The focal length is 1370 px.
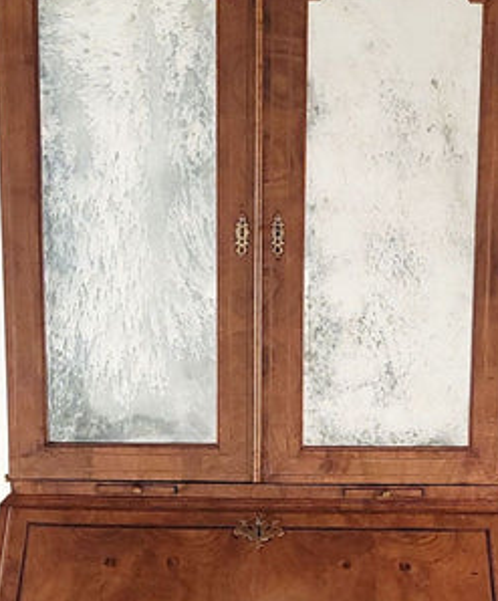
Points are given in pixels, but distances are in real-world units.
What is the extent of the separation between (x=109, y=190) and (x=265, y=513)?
650 mm

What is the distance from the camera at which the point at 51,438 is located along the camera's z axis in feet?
8.26

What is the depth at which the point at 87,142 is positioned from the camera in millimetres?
2483

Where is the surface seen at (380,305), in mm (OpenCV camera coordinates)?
(239, 10, 2501)

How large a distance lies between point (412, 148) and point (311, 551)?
749 millimetres

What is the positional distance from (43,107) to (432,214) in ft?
2.36

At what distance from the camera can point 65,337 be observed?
251 cm

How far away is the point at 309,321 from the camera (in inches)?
98.2

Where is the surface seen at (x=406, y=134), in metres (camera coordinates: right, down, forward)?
(0.28, -0.30, 2.48)

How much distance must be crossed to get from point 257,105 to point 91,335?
0.51 metres

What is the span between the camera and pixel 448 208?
8.18 feet

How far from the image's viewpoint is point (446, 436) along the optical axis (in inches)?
99.0

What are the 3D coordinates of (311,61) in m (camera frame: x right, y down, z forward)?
(0.11, -0.42, 2.46)

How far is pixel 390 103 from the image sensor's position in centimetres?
247

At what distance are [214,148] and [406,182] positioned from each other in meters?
0.35

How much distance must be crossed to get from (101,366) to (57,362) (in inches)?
3.2

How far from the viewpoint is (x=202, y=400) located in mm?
2501

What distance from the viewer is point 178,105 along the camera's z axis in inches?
97.2
